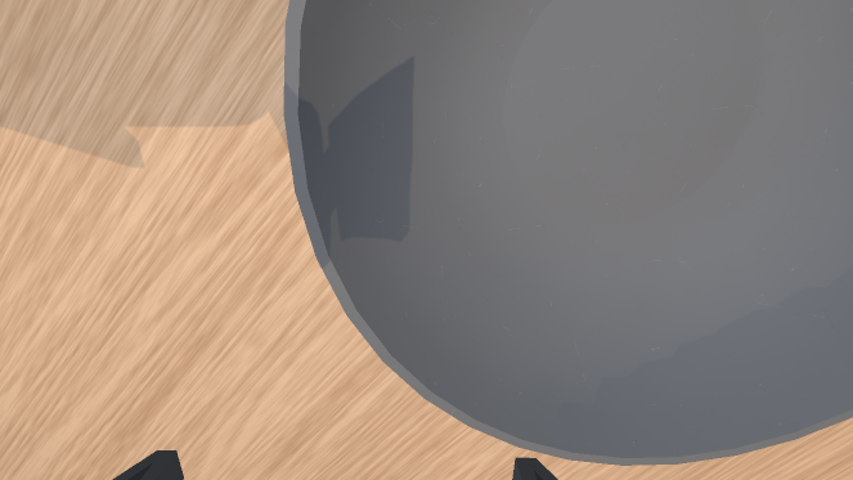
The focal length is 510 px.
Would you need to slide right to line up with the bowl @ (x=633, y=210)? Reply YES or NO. YES
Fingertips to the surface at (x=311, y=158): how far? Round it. around 3 inches
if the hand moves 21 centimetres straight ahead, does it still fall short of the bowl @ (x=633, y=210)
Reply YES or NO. NO
